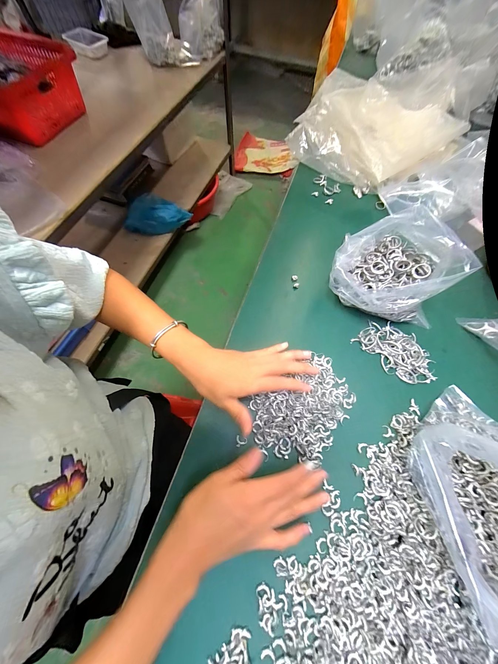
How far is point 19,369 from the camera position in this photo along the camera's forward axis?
0.188 metres

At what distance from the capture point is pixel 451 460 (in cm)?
27.4

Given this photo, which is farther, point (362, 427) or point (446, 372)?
point (446, 372)

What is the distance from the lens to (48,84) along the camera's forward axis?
0.775m

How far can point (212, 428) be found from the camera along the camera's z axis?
31.7 centimetres

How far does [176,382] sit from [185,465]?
2.779ft

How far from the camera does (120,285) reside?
32.0 cm

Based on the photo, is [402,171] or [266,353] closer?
[266,353]

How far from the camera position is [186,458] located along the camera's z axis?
0.310 metres

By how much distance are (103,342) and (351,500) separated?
37.00 inches

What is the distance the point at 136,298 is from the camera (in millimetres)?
321

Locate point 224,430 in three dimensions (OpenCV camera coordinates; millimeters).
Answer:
(-33, 132, 314)

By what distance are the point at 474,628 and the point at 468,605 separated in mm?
16

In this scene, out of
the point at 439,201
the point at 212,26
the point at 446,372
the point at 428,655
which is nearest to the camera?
the point at 428,655

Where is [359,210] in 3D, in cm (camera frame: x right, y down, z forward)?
(22.5, -24.9, 48.0)

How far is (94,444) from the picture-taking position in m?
0.243

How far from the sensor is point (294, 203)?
478mm

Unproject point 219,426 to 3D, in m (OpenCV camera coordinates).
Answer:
(-0.040, 0.127, 0.316)

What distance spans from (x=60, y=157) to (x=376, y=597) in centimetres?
123.4

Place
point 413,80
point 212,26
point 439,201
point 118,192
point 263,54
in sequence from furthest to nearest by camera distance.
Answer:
point 263,54, point 118,192, point 212,26, point 413,80, point 439,201

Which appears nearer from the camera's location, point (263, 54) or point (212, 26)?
point (212, 26)

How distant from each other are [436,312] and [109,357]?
1138mm

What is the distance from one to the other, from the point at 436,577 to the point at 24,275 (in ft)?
1.610
